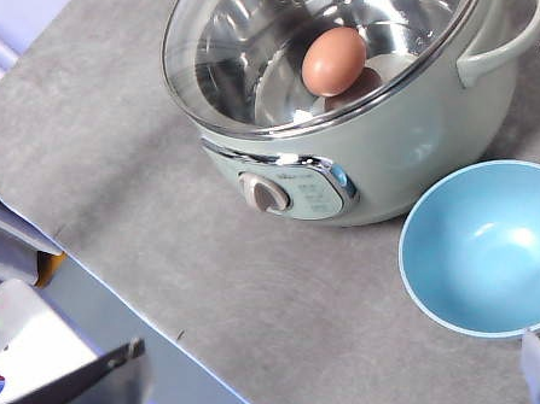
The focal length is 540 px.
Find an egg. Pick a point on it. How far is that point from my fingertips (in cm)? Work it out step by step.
Where the fingertips would meet: pixel (341, 354), depth: about 13.4 cm
Egg: pixel (335, 60), depth: about 42.0 cm
Forward = object depth - fingertip depth = 42.0 - 13.4 = 28.6 cm
Right of the fingertips: about -0.5 cm
Down from the fingertips: about -17.2 cm
Straight-line distance = sqrt(forward^2 + right^2 + down^2) = sqrt(28.6^2 + (-0.5)^2 + (-17.2)^2) = 33.4 cm
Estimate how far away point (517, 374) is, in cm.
35.4
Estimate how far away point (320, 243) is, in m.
0.45
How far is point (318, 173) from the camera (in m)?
0.35
